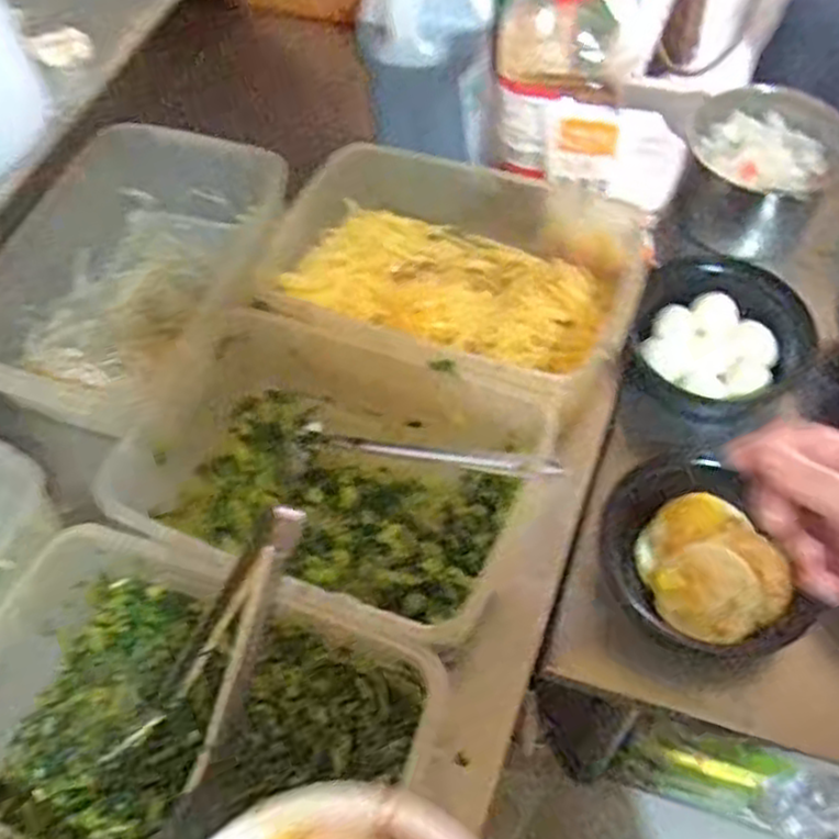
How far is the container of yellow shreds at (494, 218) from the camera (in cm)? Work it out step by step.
Edges: (281, 223), (633, 310)
Real size: about 34.2 cm
Size in pixels = sqrt((633 - 281)^2 + (310 - 223)^2) = 363 px
Focal length: about 840 px
Distance from the camera = focal length * real size / size in pixels = 840 * 34.2 / 363 = 79.1 cm
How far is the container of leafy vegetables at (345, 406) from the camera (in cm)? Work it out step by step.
Edges: (112, 448), (491, 590)
Real size: about 33.1 cm
Size in pixels = sqrt((491 - 112)^2 + (590 - 448)^2) = 405 px
Distance from the camera = focal length * real size / size in pixels = 840 * 33.1 / 405 = 68.7 cm
